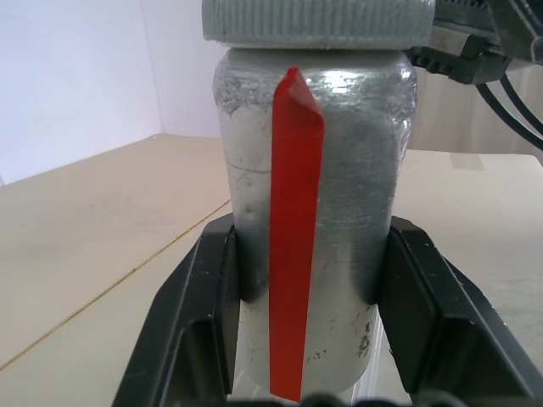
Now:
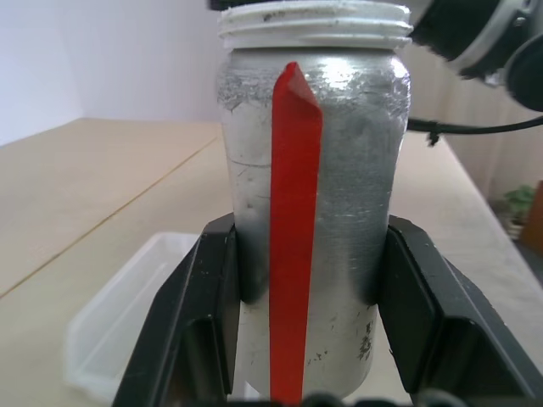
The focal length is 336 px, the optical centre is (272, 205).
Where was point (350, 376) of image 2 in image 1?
on the gripper
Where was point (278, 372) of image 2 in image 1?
on the gripper
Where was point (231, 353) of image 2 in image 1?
on the gripper
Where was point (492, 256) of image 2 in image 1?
out of view
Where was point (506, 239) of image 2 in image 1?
out of view
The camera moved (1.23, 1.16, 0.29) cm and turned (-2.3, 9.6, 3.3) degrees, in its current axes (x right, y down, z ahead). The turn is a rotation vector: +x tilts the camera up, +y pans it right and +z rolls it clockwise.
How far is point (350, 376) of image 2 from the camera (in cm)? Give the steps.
In image 1: it moves with the camera, so can't triangulate
Depth by eye: about 9.3 cm
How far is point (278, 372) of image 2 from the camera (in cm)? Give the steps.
In image 1: it moves with the camera, so can't triangulate
Depth by eye: about 8.6 cm
